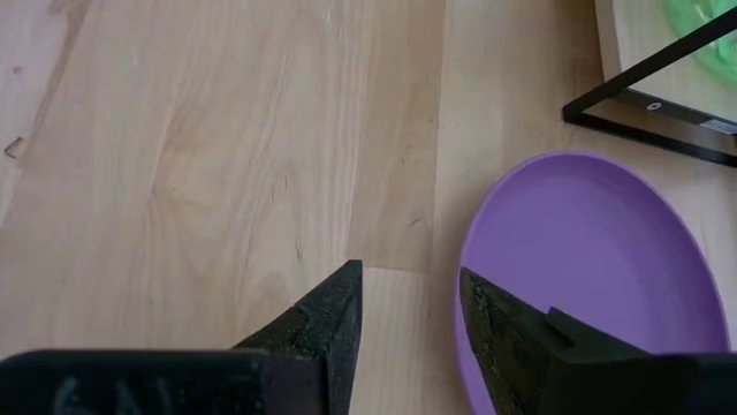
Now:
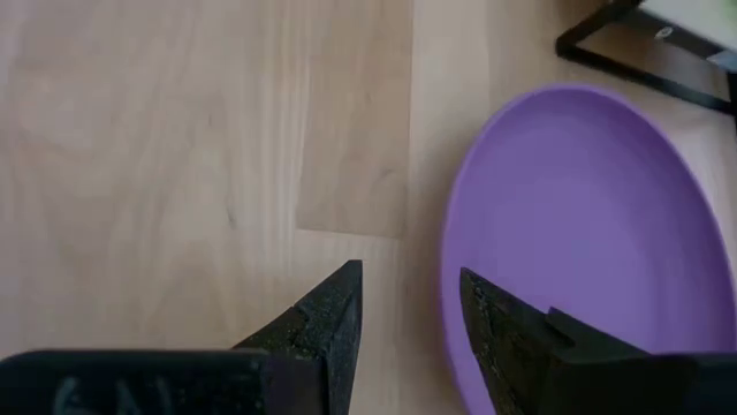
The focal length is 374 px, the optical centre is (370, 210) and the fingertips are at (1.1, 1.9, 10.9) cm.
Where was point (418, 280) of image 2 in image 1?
[438, 307]
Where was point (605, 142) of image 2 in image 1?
[605, 197]
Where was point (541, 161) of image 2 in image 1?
[546, 213]
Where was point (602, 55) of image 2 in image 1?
[608, 120]
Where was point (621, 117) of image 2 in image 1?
[618, 177]
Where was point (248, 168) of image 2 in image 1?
[311, 216]
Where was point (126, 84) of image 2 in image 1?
[231, 156]
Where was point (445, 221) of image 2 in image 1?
[461, 258]
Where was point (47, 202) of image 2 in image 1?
[181, 242]
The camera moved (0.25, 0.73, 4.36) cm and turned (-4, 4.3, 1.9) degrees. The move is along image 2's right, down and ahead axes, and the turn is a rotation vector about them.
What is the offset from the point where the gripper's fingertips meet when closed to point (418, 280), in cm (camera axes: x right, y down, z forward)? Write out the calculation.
Same point in image 1: (438, 307)
Lens distortion: small
With the camera's turn undone = (438, 307) rotated by (4, -4.3, -1.9) degrees = (411, 277)
Shift in x = 411 - 418 = -7 px, too small to triangulate
Depth by eye ~ 15.8 cm
Right of the camera = (x - centre x) * depth / focal length = (418 - 370) * 15.8 / 374 = 2.0 cm
Down from the camera = (y - centre y) * depth / focal length = (280 - 210) * 15.8 / 374 = 3.0 cm
From the fingertips = (right, down, depth) - fingertips = (2.0, 3.0, 15.8) - (1.1, 1.9, 10.9) = (0.9, 1.1, 4.9) cm
Would the fingertips close on that exact spot? no
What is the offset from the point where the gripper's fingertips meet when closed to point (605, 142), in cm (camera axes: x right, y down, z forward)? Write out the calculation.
Same point in image 1: (605, 197)
Lens distortion: small
With the camera's turn undone = (605, 197) rotated by (4, -4.3, -1.9) degrees = (568, 165)
Shift in x = 568 - 605 = -37 px
Pixels from centre = 568 - 370 = 198 px
Depth = (focal length * move right - pixels from centre * move ahead) / shift = (374 * 0.25 - 198 * 4.36) / (-37) = (93.5 - 863.28) / (-37) = -769.78 / (-37) = 20.8 cm
Right of the camera = (x - centre x) * depth / focal length = (605 - 370) * 20.8 / 374 = 13.1 cm
Down from the camera = (y - centre y) * depth / focal length = (142 - 210) * 20.8 / 374 = -3.8 cm
From the fingertips = (right, down, depth) - fingertips = (13.1, -3.8, 20.8) - (1.1, 1.9, 10.9) = (12.0, -5.7, 9.9) cm
Would the fingertips close on that exact spot? no
